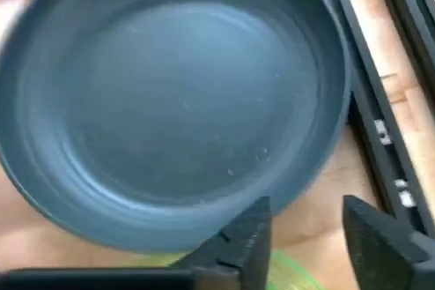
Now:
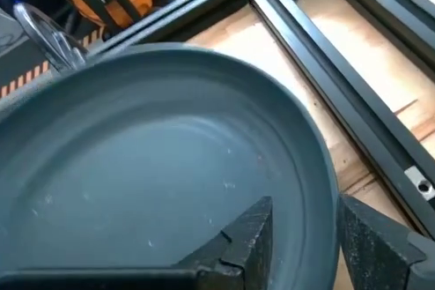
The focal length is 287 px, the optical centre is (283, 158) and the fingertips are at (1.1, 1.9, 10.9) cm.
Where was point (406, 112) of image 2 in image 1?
[386, 80]
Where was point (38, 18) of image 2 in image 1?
out of view
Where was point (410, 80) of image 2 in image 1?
[396, 57]
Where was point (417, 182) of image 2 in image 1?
[380, 131]
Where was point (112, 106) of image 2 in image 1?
out of view
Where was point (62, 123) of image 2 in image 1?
out of view
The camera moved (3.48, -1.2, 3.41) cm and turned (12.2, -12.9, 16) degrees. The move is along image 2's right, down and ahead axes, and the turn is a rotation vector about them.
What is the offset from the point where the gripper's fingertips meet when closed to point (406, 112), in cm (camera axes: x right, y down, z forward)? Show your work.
In image 1: (386, 80)
Lens distortion: small
With the camera's turn undone = (386, 80) rotated by (-12.2, 12.9, -16) degrees = (439, 102)
Disparity in x = 439 - 406 = 33 px
Pixels from centre = 439 - 283 = 156 px
Depth = (focal length × move right - pixels from centre × move ahead) / disparity = (287 × 3.48 - 156 × 3.41) / 33 = (998.76 - 531.96) / 33 = 466.8 / 33 = 14.1 cm
Right of the camera = (x - centre x) × depth / focal length = (406 - 283) × 14.1 / 287 = 6.0 cm
Down from the camera = (y - centre y) × depth / focal length = (112 - 158) × 14.1 / 287 = -2.3 cm
Offset = (right, down, depth) - fingertips = (6.0, -2.3, 14.1) - (1.1, 1.9, 10.9) = (4.9, -4.2, 3.2) cm
Between the fingers? no
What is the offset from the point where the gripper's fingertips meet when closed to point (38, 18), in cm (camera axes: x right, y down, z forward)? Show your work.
In image 1: out of view, so can't triangulate
Depth ≈ 21.4 cm
Right of the camera ≈ -18.5 cm
Down from the camera ≈ -10.6 cm
Offset = (right, down, depth) - fingertips = (-18.5, -10.6, 21.4) - (1.1, 1.9, 10.9) = (-19.6, -12.5, 10.5) cm
Between the fingers? no
